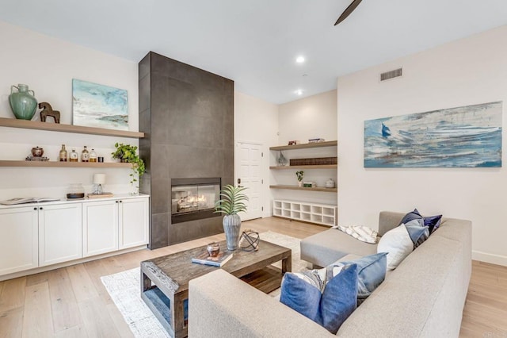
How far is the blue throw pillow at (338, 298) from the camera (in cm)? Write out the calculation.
Opposite edges: (355, 264), (333, 333)
Real size ≈ 30.9 cm
Apparent size = √((355 − 333)² + (333 − 264)²) = 72 px
Focal length ≈ 230 px
Distance from the camera = focal length × real size / apparent size = 230 × 30.9 / 72 = 98.7 cm
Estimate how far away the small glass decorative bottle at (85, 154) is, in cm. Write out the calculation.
Opposite edges: (85, 145), (85, 162)
Real size ≈ 24.7 cm
Apparent size = 162 − 145 = 17 px
Distance from the camera = focal length × real size / apparent size = 230 × 24.7 / 17 = 334.2 cm
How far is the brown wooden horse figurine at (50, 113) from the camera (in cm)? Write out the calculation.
Opposite edges: (39, 112), (60, 112)
Real size ≈ 28.3 cm
Apparent size = 60 − 39 = 21 px
Distance from the camera = focal length × real size / apparent size = 230 × 28.3 / 21 = 310.0 cm
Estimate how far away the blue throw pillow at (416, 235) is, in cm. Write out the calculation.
Opposite edges: (412, 219), (422, 243)
Real size ≈ 21.0 cm
Apparent size = √((422 − 412)² + (243 − 219)²) = 26 px
Distance from the camera = focal length × real size / apparent size = 230 × 21.0 / 26 = 185.8 cm
